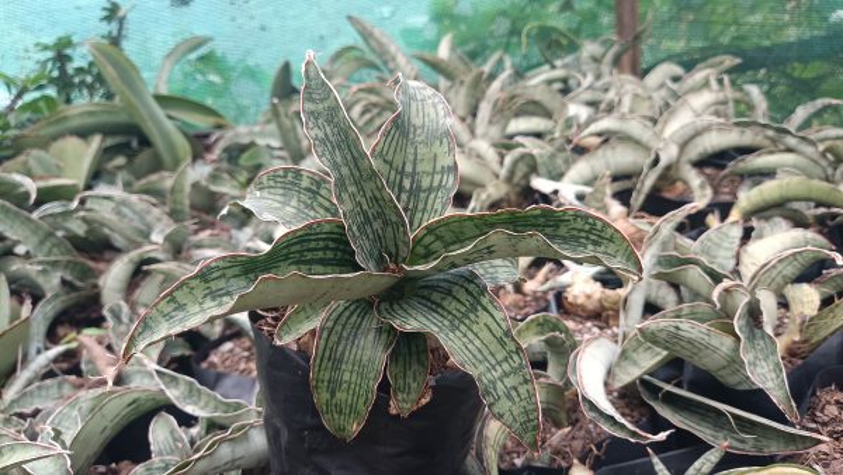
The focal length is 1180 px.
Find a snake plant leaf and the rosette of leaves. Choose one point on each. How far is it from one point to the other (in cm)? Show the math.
Snake plant leaf: at (260, 281), depth ≈ 64.4 cm
Rosette of leaves: at (388, 264), depth ≈ 74.1 cm
Gap across the image ≈ 6.7 cm
Depth gap = 74.1 - 64.4 = 9.7 cm
Straight-line distance = √(gap across the image² + depth gap²) = √(6.7² + 9.7²) = 11.8 cm
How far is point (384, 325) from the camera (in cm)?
74.8
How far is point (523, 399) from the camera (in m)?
0.718
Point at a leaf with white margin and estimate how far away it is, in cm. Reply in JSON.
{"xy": [353, 176], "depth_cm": 72.5}
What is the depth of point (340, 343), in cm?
73.8
